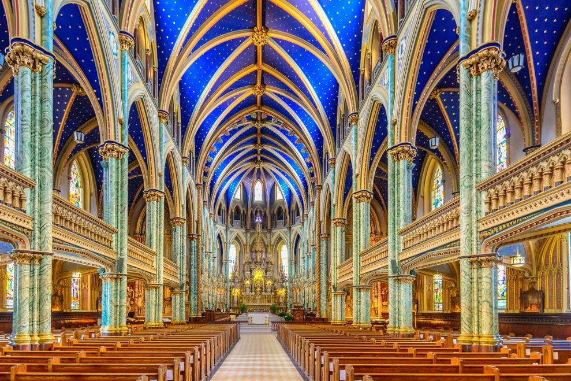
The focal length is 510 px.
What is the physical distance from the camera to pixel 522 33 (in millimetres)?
16401

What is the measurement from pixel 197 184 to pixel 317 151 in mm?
9436

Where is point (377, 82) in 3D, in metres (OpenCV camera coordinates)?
(3.80, -4.48, 21.44)

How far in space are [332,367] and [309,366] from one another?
349 cm

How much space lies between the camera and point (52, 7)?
12.0 meters

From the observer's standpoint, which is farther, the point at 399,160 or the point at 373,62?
the point at 373,62

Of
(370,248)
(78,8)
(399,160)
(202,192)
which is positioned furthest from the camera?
(202,192)

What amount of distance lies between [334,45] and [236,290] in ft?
133

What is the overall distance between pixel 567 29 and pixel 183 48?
1639cm

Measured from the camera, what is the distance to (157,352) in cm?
961

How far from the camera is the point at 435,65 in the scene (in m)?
17.9

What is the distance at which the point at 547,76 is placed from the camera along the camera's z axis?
17.6m

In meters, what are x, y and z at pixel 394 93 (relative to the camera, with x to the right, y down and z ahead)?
(3.89, -3.46, 18.57)

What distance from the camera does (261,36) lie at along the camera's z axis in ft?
92.9

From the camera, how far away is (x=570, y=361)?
8.98 metres

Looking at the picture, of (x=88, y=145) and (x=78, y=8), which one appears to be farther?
(x=88, y=145)

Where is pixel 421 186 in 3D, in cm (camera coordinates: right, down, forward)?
(793, -23, 3007)

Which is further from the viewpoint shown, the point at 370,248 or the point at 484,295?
the point at 370,248

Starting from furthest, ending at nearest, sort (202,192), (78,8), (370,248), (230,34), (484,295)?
(202,192)
(230,34)
(370,248)
(78,8)
(484,295)

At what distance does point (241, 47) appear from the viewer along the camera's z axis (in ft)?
97.9

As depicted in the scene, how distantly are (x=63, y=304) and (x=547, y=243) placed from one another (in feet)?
81.1

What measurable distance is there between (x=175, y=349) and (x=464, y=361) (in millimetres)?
5666

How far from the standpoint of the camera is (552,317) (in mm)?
18854
